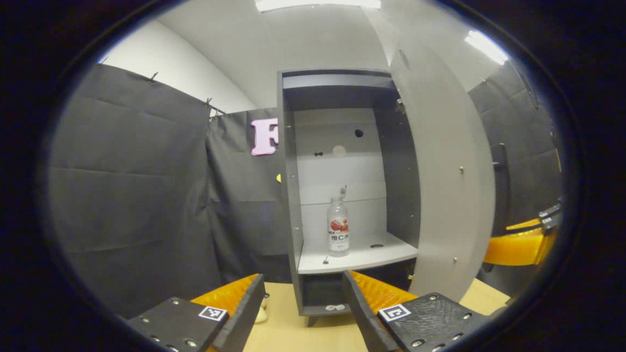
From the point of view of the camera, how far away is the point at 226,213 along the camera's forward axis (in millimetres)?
917

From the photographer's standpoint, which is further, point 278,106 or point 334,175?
point 334,175

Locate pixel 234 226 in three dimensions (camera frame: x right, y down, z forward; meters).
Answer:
(-0.457, 0.337, 0.906)

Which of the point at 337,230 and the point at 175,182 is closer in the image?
the point at 337,230

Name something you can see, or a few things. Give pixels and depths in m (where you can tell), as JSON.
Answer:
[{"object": "cabinet", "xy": [289, 202]}, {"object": "pale plush toy", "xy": [261, 313]}, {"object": "clear bottle", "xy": [337, 227]}, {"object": "white shelf", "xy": [381, 254], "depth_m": 0.457}]

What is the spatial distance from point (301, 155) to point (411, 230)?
0.53 m

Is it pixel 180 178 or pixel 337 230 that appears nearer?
pixel 337 230

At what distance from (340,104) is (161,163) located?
2.882ft

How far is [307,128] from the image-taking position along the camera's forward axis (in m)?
0.72

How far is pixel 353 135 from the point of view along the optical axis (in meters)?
0.72

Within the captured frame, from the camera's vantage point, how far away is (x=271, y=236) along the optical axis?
910 millimetres

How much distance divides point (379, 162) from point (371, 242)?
37.5 cm

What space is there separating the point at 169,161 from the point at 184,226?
0.39m

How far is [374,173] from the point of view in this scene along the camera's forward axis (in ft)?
2.31

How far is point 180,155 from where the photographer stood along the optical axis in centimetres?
73.6

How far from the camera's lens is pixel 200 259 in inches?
27.33

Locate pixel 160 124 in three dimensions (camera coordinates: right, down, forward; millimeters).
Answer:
(-760, -316, 582)

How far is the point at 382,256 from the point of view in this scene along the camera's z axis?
434 mm
